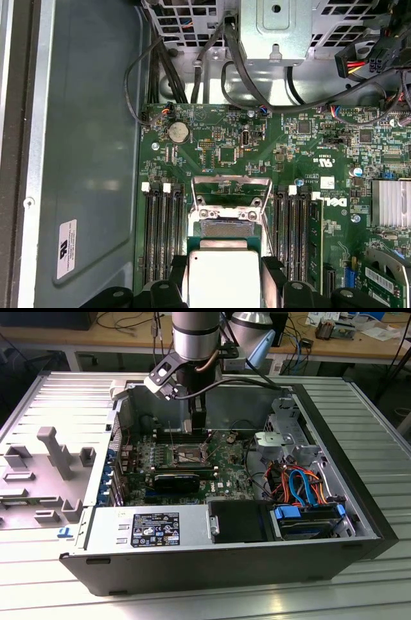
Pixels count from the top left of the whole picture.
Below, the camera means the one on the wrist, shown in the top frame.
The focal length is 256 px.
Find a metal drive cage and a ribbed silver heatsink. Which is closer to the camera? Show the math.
Metal drive cage: at (276, 26), depth ≈ 17.2 cm
Ribbed silver heatsink: at (391, 203), depth ≈ 22.9 cm
Comparison: 17.2 < 22.9
Closer to the camera: metal drive cage
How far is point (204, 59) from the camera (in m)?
0.27
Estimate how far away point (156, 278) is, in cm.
24.6
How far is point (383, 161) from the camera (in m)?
0.24
